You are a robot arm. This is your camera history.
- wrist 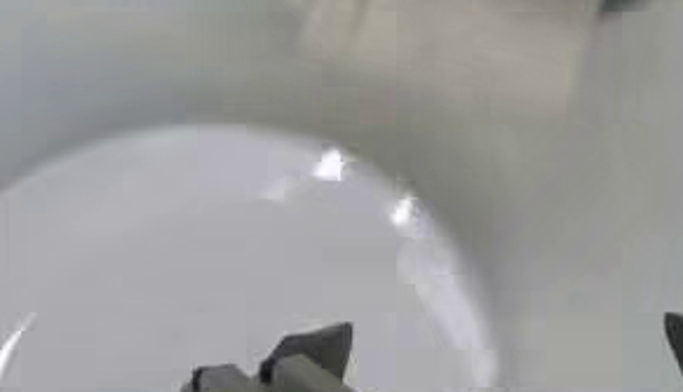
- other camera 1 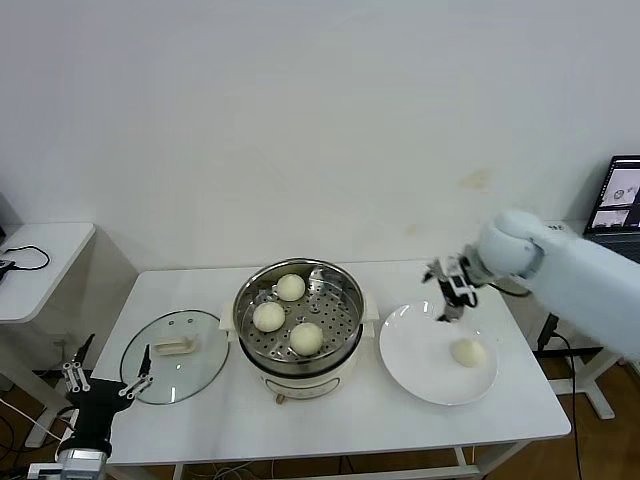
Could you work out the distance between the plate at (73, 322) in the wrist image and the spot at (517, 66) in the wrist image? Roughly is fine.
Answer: 26 centimeters.
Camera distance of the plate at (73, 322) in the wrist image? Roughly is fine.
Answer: 41 centimeters.
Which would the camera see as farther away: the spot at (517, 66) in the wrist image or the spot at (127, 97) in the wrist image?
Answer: The spot at (127, 97) in the wrist image.
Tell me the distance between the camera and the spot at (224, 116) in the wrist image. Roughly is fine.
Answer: 43 centimeters.
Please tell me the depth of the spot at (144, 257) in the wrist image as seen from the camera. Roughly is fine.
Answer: 41 centimeters.
